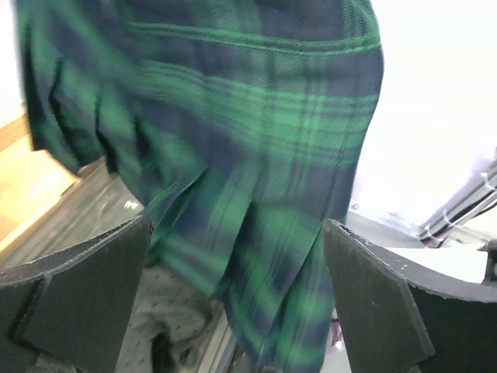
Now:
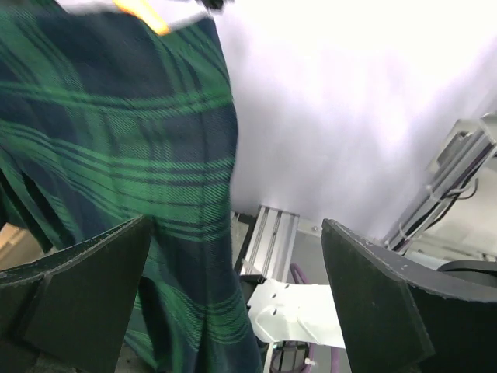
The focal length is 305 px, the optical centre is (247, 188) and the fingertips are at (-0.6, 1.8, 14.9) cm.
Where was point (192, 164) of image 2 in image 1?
[345, 98]
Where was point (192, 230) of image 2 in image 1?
[332, 154]
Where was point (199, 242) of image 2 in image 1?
[335, 165]
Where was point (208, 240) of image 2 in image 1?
[344, 164]
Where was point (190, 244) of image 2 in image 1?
[326, 166]
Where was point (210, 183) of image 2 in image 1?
[358, 114]
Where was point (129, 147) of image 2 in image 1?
[287, 82]
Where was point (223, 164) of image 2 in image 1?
[372, 99]
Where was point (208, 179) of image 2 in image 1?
[357, 111]
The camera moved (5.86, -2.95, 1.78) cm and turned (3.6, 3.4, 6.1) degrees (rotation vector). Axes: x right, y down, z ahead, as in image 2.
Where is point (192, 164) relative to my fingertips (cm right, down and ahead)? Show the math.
In image 1: (345, 98)
Lens distortion: small
Corrected for the turn = (345, 98) rotated by (-3.6, -3.4, -6.1) degrees = (315, 111)
Disparity in x = 315 − 192 = 123 px
Pixels from centre = 315 − 247 = 68 px
Depth = (focal length × move right − pixels from centre × move ahead) ÷ disparity = (305 × 5.86 − 68 × 1.78) ÷ 123 = (1787.3 − 121.04) ÷ 123 = 1666.26 ÷ 123 = 13.5 cm
Right of the camera = (x − centre x) × depth ÷ focal length = (192 − 247) × 13.5 ÷ 305 = -2.4 cm
Down from the camera = (y − centre y) × depth ÷ focal length = (164 − 188) × 13.5 ÷ 305 = -1.1 cm
From the fingertips = (right, down, depth) − fingertips = (-2.4, -1.1, 13.5) − (-0.6, 1.8, 14.9) = (-1.8, -2.9, -1.4) cm
Between the fingers? no
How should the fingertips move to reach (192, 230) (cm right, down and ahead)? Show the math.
In image 1: (332, 154)
Lens distortion: small
Corrected for the turn = (332, 154) rotated by (-3.6, -3.4, -6.1) degrees = (309, 166)
Disparity in x = 309 − 192 = 117 px
Pixels from centre = 309 − 247 = 62 px
Depth = (focal length × move right − pixels from centre × move ahead) ÷ disparity = (305 × 5.86 − 62 × 1.78) ÷ 117 = (1787.3 − 110.36) ÷ 117 = 1676.94 ÷ 117 = 14.3 cm
Right of the camera = (x − centre x) × depth ÷ focal length = (192 − 247) × 14.3 ÷ 305 = -2.6 cm
Down from the camera = (y − centre y) × depth ÷ focal length = (230 − 188) × 14.3 ÷ 305 = 2.0 cm
From the fingertips = (right, down, depth) − fingertips = (-2.6, 2.0, 14.3) − (-0.6, 1.8, 14.9) = (-2.0, 0.2, -0.6) cm
Between the fingers? yes
